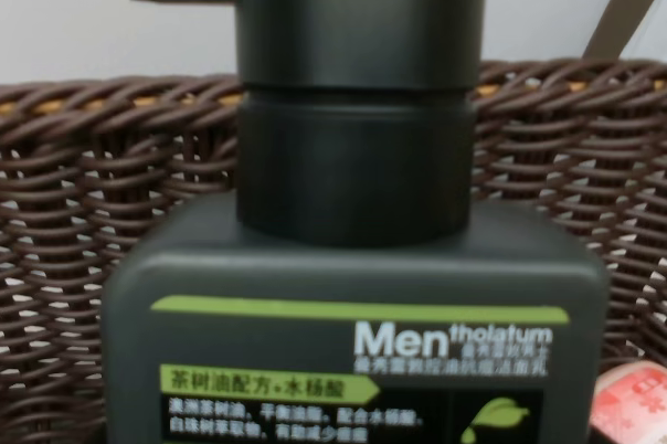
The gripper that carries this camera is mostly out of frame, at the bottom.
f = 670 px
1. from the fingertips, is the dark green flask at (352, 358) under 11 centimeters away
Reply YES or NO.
YES
